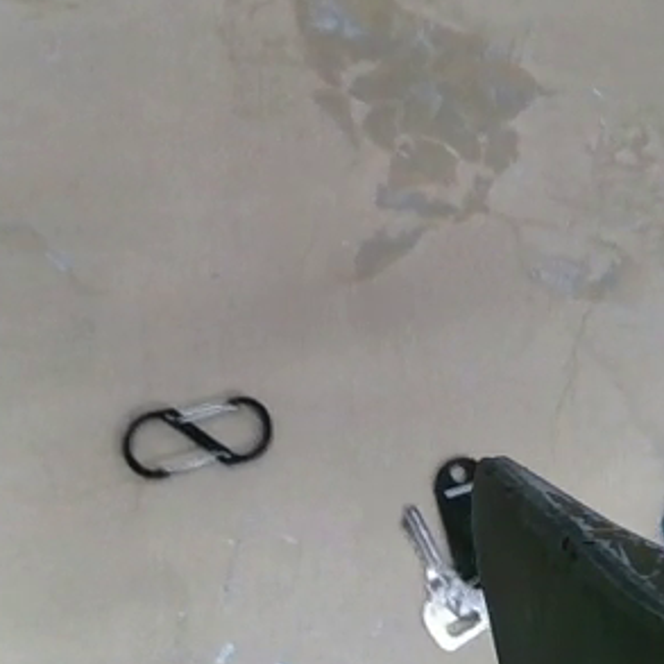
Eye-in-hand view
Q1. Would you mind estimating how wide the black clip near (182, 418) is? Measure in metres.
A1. roughly 0.02 m

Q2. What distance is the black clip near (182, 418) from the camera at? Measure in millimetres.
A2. Close to 295 mm.

